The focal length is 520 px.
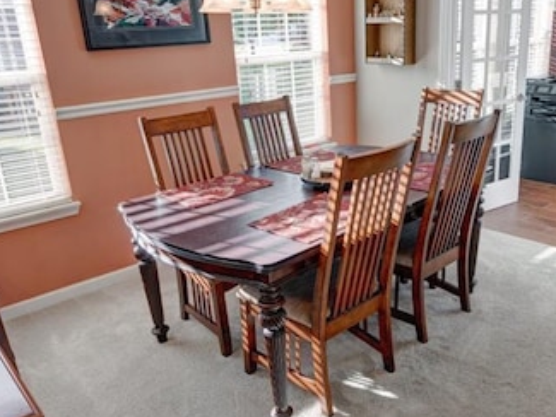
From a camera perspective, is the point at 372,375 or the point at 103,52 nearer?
the point at 372,375

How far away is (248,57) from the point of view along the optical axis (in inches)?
150

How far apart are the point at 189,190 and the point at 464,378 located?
1.53 m

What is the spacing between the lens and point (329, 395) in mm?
2052

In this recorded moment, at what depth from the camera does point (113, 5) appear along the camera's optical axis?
3.09 meters

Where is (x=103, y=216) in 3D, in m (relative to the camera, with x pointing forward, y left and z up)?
(3.35, 1.04, -0.04)

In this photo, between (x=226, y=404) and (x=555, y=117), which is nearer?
(x=226, y=404)

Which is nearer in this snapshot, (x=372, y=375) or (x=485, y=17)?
(x=372, y=375)

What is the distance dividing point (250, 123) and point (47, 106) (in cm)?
110

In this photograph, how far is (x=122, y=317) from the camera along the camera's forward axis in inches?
119

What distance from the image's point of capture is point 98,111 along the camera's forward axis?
10.4 ft

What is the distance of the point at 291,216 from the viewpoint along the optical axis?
2.15 m

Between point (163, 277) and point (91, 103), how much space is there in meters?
1.14

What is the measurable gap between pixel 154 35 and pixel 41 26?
61cm

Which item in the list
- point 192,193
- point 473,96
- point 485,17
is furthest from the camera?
point 485,17

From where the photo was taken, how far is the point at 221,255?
1.85m

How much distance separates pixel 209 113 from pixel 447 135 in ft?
4.49

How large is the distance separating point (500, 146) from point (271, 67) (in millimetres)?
1882

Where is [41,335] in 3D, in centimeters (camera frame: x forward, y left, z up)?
(292, 121, -66)

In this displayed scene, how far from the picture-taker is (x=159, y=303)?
2654 millimetres

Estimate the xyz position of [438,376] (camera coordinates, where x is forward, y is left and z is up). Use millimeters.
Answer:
(2218, -708, -736)

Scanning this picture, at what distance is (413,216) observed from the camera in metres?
2.28

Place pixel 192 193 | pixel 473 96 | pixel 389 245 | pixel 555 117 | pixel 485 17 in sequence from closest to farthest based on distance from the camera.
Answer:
1. pixel 389 245
2. pixel 192 193
3. pixel 473 96
4. pixel 485 17
5. pixel 555 117
